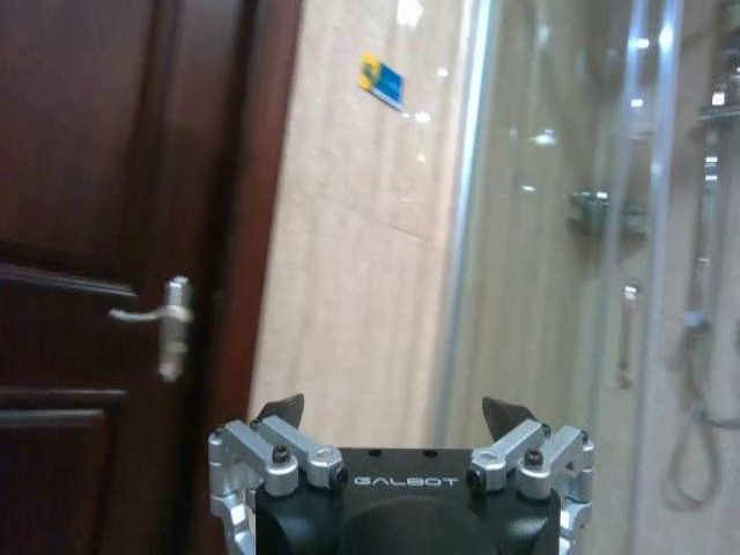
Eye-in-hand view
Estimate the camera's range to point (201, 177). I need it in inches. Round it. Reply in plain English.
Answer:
Depth: 29 inches.
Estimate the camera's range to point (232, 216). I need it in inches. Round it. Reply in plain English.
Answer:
Depth: 27 inches.
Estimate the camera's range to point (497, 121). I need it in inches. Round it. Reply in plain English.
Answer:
Depth: 42 inches.
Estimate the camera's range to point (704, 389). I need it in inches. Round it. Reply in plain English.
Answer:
Depth: 45 inches.
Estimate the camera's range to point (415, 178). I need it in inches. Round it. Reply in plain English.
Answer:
Depth: 36 inches.
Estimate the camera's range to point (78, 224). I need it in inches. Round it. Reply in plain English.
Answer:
Depth: 25 inches.
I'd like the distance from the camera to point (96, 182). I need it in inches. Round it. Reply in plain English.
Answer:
It's about 25 inches away.
